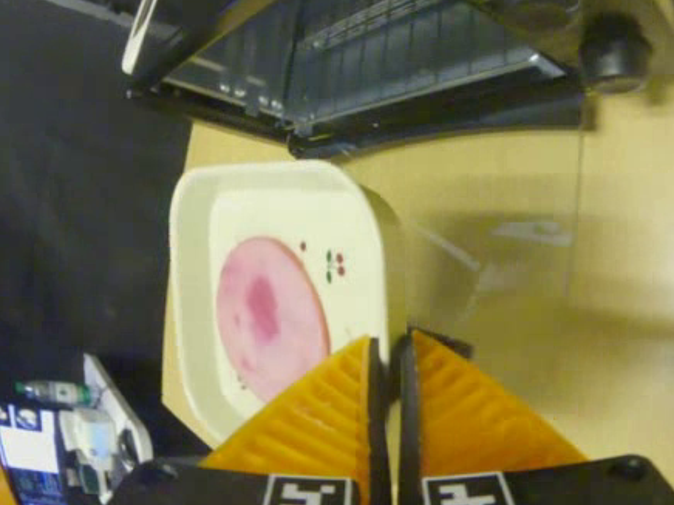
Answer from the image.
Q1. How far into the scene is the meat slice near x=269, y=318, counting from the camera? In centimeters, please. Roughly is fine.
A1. 22 cm.

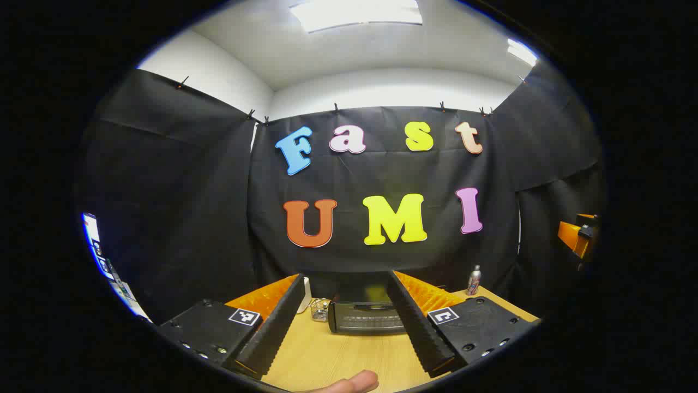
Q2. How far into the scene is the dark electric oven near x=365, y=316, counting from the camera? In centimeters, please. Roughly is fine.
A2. 43 cm.

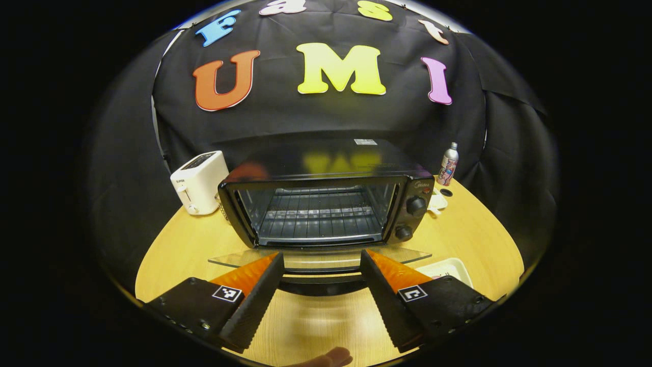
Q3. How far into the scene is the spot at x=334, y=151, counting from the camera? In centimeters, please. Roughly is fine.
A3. 29 cm.

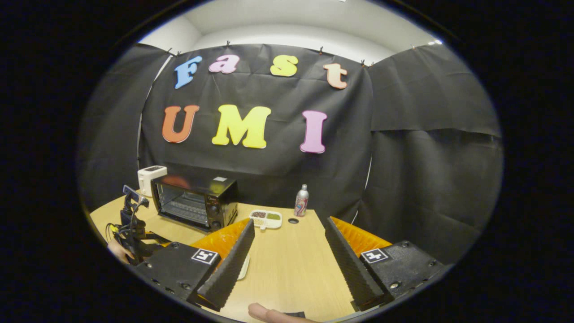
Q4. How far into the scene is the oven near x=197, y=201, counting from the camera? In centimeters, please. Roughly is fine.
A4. 60 cm.

